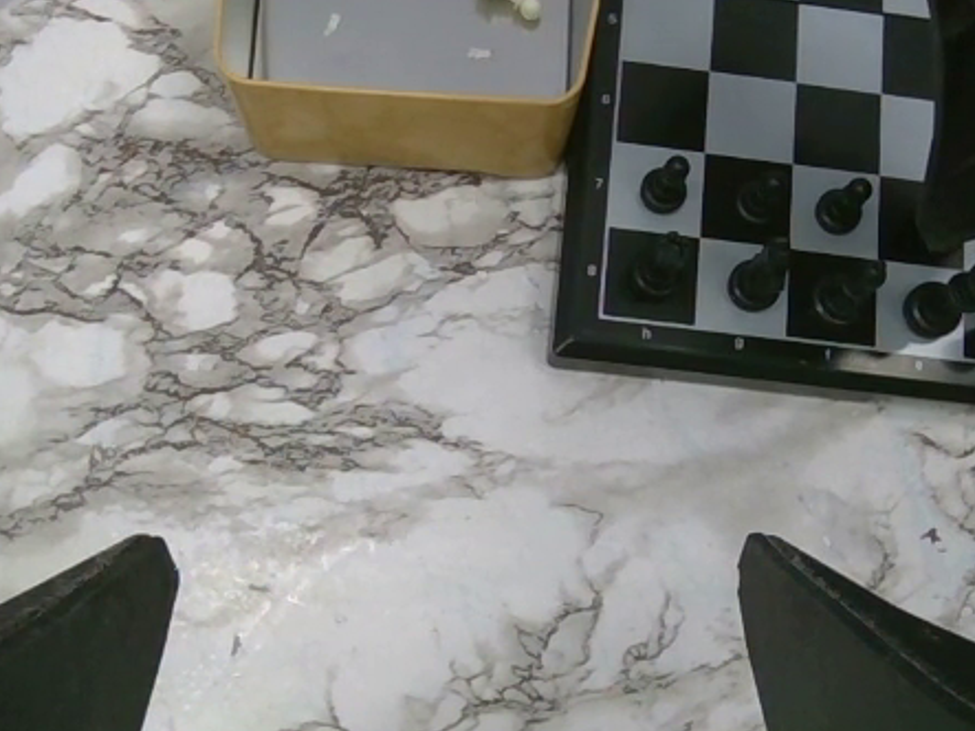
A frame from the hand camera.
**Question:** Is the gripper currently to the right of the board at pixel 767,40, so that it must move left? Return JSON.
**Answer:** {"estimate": false}

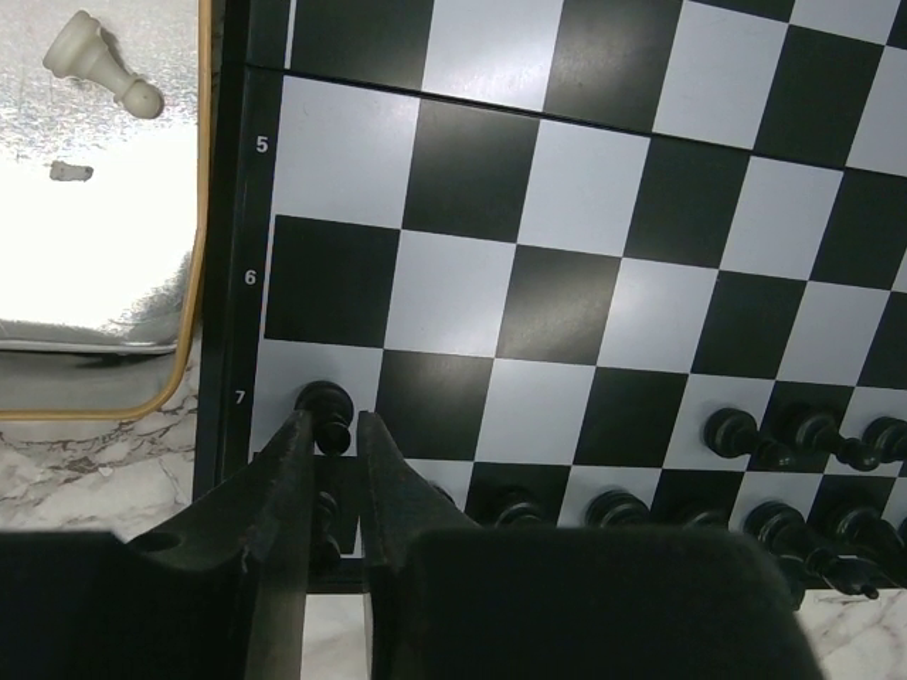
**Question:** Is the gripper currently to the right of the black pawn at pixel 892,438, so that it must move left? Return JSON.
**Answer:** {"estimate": false}

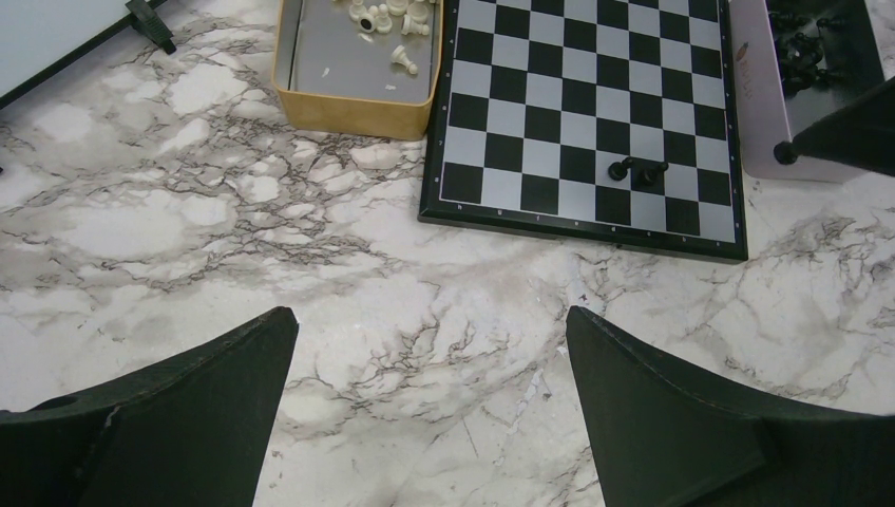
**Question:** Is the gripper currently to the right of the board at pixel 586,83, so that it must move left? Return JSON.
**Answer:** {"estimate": false}

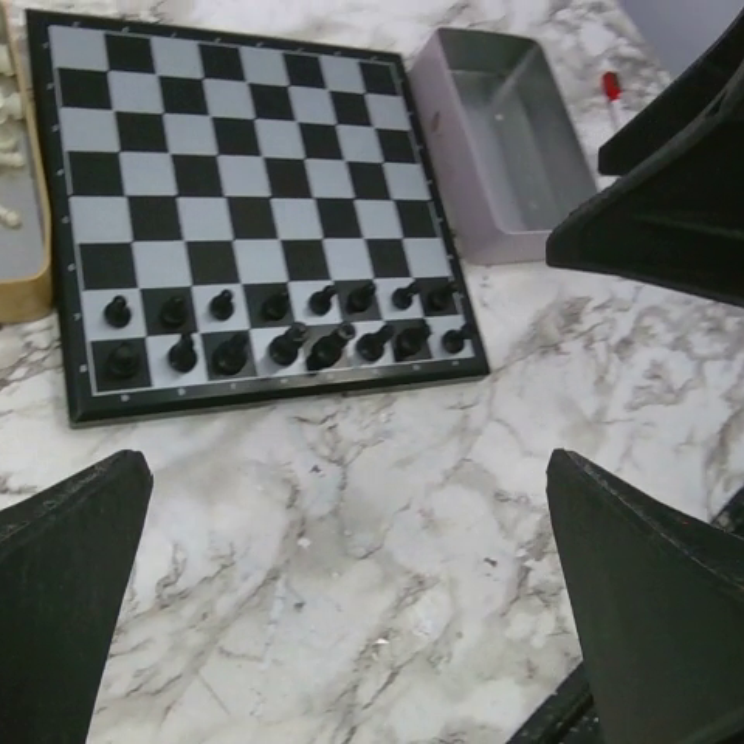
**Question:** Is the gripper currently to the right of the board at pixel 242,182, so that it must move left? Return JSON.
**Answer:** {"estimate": true}

